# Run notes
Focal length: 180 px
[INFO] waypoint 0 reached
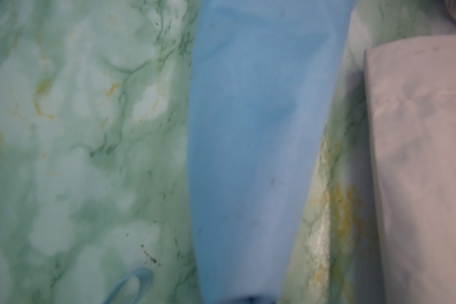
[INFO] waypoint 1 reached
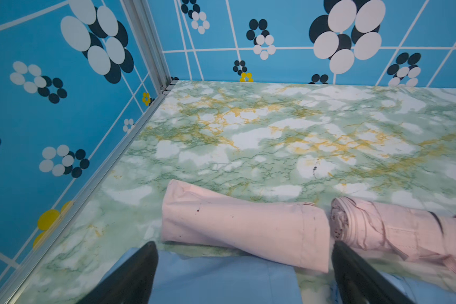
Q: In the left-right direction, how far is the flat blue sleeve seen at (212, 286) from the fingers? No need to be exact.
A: left: 1 inch
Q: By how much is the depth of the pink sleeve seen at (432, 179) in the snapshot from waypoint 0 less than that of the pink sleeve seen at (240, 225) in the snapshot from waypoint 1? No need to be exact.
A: 4 inches
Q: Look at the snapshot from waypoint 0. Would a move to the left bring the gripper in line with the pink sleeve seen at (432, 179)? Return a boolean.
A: false
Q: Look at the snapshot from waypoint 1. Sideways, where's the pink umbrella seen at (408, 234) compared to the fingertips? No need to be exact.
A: right: 6 inches
